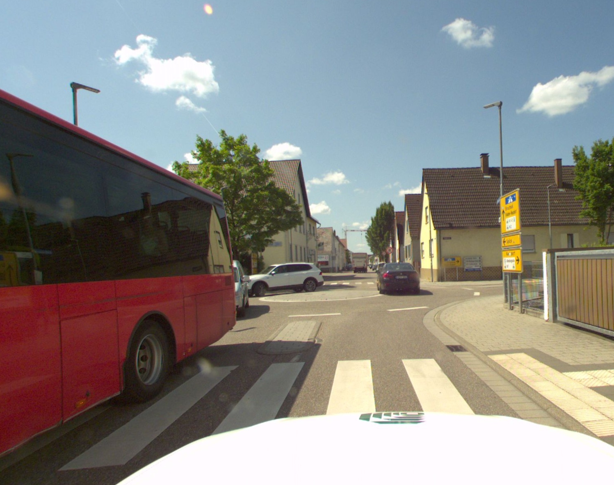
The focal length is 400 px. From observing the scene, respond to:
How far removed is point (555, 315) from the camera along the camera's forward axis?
26.5ft

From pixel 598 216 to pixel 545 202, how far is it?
501cm

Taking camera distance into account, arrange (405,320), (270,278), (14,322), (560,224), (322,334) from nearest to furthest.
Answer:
(14,322) < (322,334) < (405,320) < (270,278) < (560,224)

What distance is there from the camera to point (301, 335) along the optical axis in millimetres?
8440

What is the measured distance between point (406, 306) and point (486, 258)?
1646cm

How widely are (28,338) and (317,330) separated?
6144 millimetres

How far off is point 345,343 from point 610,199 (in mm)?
24385

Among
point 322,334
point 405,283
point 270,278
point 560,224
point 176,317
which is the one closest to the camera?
point 176,317

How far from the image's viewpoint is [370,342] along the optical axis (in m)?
7.42

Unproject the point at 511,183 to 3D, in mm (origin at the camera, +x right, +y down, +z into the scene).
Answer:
(16277, -4680, 29180)

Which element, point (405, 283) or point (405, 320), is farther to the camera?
point (405, 283)

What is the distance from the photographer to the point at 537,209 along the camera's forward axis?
2698cm

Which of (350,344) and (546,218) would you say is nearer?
(350,344)

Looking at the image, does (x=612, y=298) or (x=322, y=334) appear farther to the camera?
(x=322, y=334)

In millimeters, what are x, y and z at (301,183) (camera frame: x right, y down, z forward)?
(-118, -7047, 50162)

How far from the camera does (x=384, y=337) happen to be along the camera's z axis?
7843mm

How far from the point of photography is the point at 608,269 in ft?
20.0

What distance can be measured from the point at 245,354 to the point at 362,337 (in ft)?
7.61

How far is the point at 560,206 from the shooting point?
26907 mm

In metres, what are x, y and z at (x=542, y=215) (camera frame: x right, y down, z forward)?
(17.36, -2.00, 26.52)

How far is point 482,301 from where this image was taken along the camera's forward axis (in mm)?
12783

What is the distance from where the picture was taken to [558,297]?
791 centimetres

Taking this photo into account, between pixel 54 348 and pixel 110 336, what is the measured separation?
71cm
